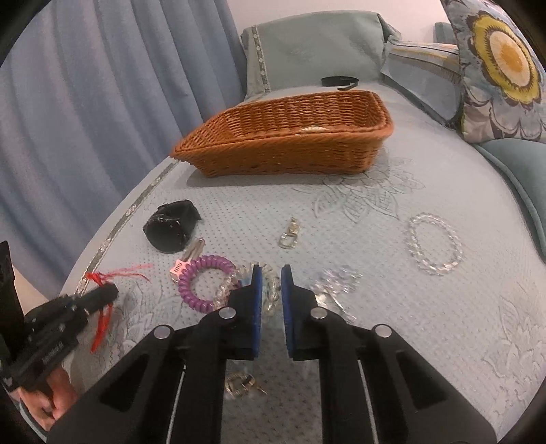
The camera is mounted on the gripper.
Let me know the depth of the point at x=104, y=136.
[1] 41.1 cm
[2] 10.6 cm
[3] 20.9 cm
[4] 80.8 cm
[1]
Estimate the camera's range to the point at x=147, y=126.
[1] 101.6 cm
[2] 57.7 cm
[2]
How far from the point at x=163, y=82 is the point at x=340, y=325?
[1] 193.7 cm
[2] 425.7 cm
[3] 935.2 cm
[4] 88.2 cm
[4]
Range to the point at x=340, y=325?
[1] 6.8 cm
[2] 16.2 cm
[3] 10.5 cm
[1]
Roughly how much farther back than the point at x=135, y=231 is the point at x=163, y=82?
[1] 49.5 cm
[2] 32.3 cm
[3] 76.0 cm
[2]
camera to the point at x=141, y=240 distance pls
[1] 24.0 cm
[2] 10.6 cm
[3] 16.0 cm
[1]
What's the depth of the point at x=301, y=75 in this frame?
[1] 89.5 cm
[2] 44.5 cm
[1]
